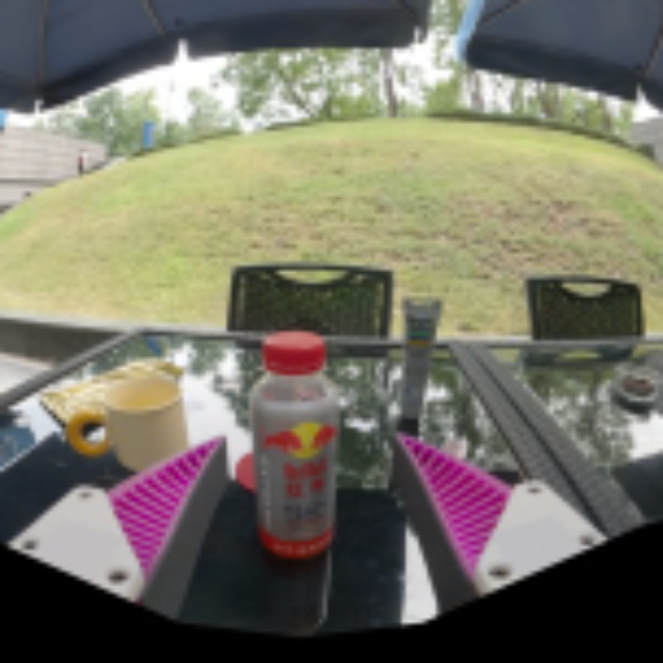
Question: is the point at x=198, y=604 closer than 0.4 m to the camera
A) No B) Yes
Answer: B

Question: I want to know how far the point at x=50, y=67 is from the camera.
A) 1.447 m B) 2.445 m
Answer: A

Question: How far does the camera sit from the point at x=71, y=399?
A) 0.268 m B) 0.487 m C) 0.886 m D) 0.147 m
Answer: B

Question: how far the point at x=591, y=386 from the point at x=543, y=394
A) 0.122 m B) 0.214 m
Answer: A

Question: What's nearer the camera in this picture, the point at x=58, y=333 or the point at x=591, y=386?
A) the point at x=58, y=333 B) the point at x=591, y=386
Answer: B

Question: What is the distance between the point at x=298, y=228 and the point at x=71, y=399, measured point to point?
A) 3.422 m B) 2.170 m
Answer: A

Question: What's the distance to the point at x=543, y=394 from the camera position?
A) 0.263 m B) 0.557 m C) 1.182 m
Answer: B

